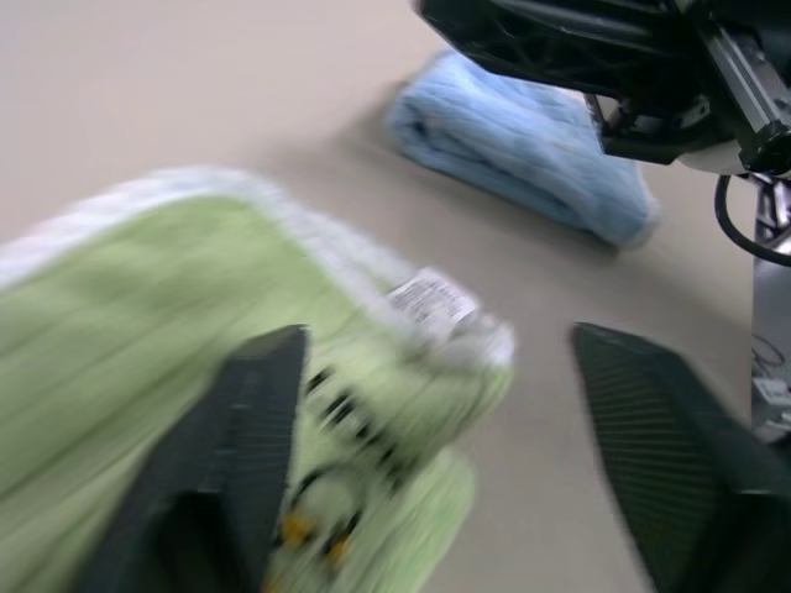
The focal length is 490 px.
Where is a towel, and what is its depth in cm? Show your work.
Pixel: (517, 138)
Opposite edges: (404, 90), (649, 193)
Span in the image = sqrt((649 - 404)^2 + (193 - 90)^2) = 266 px
Real span ≈ 15.6 cm
Distance from the camera = focal length * real span / span in the image = 490 * 15.6 / 266 = 28.7 cm
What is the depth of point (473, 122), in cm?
28.1
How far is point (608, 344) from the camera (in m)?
0.091
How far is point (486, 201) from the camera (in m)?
0.286
